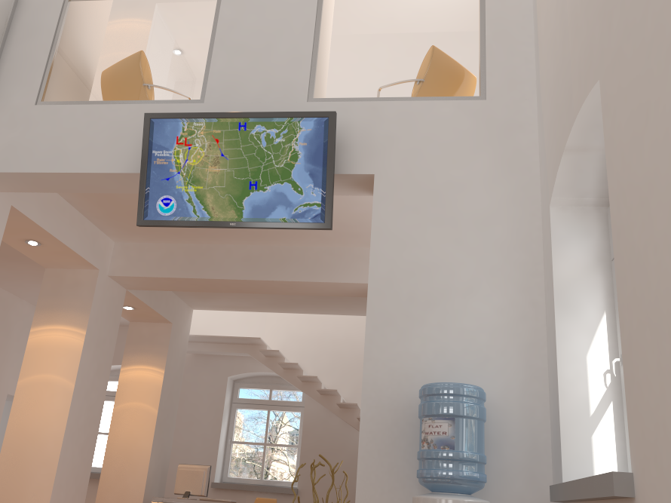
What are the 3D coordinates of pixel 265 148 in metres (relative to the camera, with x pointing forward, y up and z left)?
(4.63, 0.71, 0.49)

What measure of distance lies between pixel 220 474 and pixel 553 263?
8.12m

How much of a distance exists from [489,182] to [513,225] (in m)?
0.35

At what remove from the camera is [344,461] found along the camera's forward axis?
1018 centimetres

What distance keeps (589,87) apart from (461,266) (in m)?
1.57

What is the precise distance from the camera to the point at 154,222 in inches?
184

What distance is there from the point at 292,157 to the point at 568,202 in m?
1.83

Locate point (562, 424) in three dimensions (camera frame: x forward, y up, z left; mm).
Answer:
(3637, -936, -1233)

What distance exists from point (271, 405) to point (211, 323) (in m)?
1.68

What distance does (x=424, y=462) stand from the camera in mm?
3607

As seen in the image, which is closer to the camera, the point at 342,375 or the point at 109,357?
the point at 109,357

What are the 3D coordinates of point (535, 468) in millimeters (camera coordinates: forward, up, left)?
(3858, -1248, -1150)

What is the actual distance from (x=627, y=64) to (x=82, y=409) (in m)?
6.26

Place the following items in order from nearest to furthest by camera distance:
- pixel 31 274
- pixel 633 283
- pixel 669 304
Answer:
pixel 669 304
pixel 633 283
pixel 31 274

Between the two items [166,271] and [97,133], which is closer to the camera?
[97,133]

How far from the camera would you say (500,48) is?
491 cm

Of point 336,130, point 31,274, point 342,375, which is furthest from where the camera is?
point 342,375

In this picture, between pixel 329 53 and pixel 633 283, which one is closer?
pixel 633 283

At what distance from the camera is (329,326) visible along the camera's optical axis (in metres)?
11.0

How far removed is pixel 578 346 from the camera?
149 inches

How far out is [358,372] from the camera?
10635 mm

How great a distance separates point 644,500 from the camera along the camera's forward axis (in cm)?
218

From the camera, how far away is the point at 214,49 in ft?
17.3
